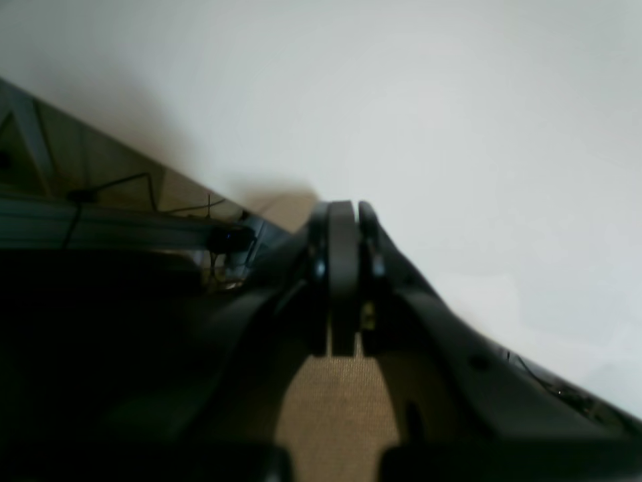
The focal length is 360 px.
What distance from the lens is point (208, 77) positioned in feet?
0.549

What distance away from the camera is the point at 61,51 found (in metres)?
0.197

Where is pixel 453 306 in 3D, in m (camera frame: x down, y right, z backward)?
(0.023, 0.046, -0.123)

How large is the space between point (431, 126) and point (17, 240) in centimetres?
50.4

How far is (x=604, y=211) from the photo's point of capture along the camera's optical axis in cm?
10.8

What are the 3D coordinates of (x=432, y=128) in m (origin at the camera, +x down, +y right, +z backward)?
(-0.041, 0.040, -0.130)

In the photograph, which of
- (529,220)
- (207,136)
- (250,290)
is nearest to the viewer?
(250,290)

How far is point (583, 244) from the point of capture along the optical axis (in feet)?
0.361

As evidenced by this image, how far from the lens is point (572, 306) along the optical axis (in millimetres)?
110

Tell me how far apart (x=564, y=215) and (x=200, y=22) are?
17.1 cm

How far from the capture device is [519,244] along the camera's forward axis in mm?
117

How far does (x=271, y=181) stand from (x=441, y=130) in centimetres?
7.0

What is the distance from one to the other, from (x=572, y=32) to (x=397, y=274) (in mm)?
103

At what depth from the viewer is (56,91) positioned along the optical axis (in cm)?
19.7

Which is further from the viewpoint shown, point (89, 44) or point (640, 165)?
point (89, 44)

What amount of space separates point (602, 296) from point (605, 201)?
0.029 metres

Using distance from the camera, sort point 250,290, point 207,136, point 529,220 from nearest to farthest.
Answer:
point 250,290
point 529,220
point 207,136

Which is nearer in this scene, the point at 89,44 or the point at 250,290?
the point at 250,290

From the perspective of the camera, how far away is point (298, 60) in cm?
15.2

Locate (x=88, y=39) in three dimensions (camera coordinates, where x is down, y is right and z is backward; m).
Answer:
(-0.103, -0.119, -0.191)

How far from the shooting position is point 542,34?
0.118 m

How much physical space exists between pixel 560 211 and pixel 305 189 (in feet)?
0.297

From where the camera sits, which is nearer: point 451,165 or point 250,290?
point 250,290
